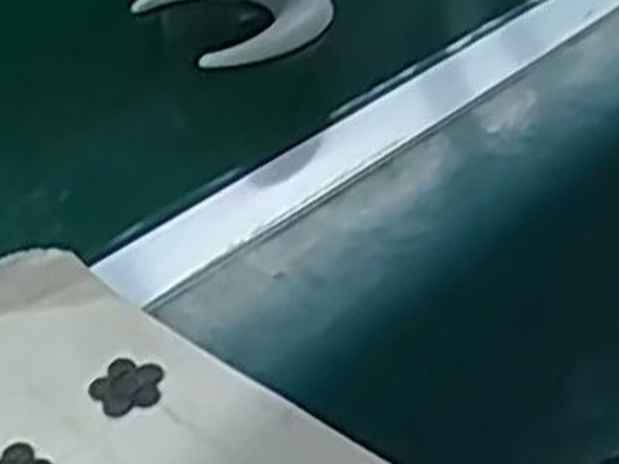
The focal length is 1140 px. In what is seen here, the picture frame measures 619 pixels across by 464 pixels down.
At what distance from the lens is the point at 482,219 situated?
49.5 cm

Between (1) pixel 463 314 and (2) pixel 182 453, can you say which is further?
(1) pixel 463 314

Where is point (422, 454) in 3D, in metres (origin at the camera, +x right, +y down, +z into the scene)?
(0.039, 0.077, 0.396)

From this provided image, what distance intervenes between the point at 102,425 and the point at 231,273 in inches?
3.68

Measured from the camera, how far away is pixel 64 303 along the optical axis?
18.15 inches

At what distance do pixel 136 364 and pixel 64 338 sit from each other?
0.103 feet

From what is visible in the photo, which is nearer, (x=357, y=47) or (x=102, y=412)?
(x=102, y=412)

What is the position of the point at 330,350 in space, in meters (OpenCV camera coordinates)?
(0.008, 0.046, 0.445)

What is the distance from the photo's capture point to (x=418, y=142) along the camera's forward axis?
0.555 m

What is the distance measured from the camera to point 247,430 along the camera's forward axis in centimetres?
41.3

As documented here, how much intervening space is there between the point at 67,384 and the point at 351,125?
1.106 ft

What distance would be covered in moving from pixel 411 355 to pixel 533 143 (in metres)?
0.166

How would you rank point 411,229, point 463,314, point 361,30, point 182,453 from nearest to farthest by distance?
point 182,453 < point 463,314 < point 411,229 < point 361,30

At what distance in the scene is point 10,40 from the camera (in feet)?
2.210

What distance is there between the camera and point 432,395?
413 millimetres

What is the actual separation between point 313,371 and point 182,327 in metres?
0.058

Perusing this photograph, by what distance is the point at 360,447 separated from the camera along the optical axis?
403 mm

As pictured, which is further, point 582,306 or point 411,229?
point 411,229

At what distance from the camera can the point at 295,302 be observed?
0.471 meters

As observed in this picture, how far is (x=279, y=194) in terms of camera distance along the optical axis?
2.377 ft

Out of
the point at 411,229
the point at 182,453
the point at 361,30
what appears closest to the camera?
the point at 182,453

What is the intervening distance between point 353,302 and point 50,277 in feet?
0.399

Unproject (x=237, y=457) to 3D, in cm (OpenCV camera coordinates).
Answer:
(-2.5, 7.9, 40.5)
